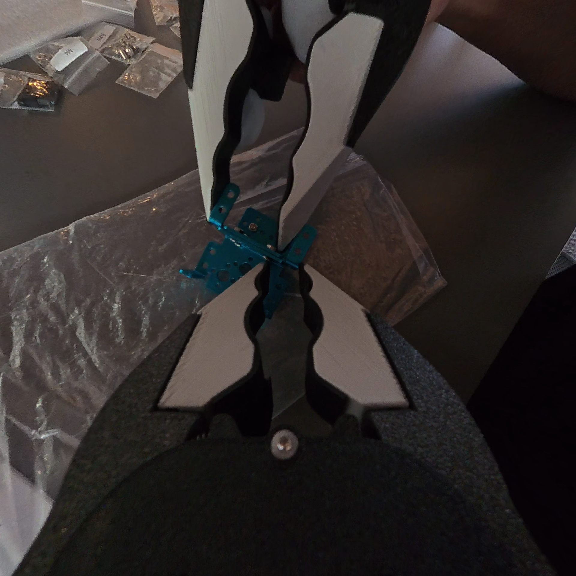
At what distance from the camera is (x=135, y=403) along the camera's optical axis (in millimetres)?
63

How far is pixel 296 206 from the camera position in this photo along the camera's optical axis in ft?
0.405

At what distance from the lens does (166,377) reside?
2.74 inches

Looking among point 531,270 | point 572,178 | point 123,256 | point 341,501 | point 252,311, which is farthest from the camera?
point 572,178

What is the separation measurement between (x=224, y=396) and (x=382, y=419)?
0.041 meters

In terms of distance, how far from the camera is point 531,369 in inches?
5.87

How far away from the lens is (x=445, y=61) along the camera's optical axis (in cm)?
25.1

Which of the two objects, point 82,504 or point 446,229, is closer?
point 82,504

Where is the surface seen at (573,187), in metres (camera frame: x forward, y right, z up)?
(0.215, 0.254, 0.090)

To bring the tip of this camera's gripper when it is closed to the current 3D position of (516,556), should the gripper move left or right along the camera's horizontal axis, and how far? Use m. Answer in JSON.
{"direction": "right", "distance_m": 0.039}

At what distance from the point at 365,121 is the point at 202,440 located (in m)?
0.125

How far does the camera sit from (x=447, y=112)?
0.750ft

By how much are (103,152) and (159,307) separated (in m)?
0.131

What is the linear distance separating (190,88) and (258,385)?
0.135 meters

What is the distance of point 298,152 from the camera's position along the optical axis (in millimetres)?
112

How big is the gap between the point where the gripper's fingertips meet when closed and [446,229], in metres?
0.134

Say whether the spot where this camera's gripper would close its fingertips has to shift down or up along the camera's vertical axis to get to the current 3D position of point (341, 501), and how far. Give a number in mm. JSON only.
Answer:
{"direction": "down", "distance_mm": 53}

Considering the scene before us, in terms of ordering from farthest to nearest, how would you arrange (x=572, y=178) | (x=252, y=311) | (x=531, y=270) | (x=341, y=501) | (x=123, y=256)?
(x=572, y=178) > (x=531, y=270) > (x=123, y=256) > (x=252, y=311) > (x=341, y=501)

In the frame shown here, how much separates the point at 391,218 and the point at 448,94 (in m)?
0.162

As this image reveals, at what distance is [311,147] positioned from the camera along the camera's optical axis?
0.360 ft

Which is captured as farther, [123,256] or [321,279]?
[123,256]

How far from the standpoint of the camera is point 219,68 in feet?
0.351

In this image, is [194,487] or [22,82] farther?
[22,82]

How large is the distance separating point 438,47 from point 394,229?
23.5 cm

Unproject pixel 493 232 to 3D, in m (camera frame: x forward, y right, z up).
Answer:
(0.193, 0.165, 0.045)

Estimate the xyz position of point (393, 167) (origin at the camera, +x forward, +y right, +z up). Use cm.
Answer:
(20.3, 8.8, 10.1)

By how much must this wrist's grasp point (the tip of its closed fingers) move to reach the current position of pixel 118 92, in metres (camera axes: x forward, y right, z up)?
(0.046, -0.139, 0.147)
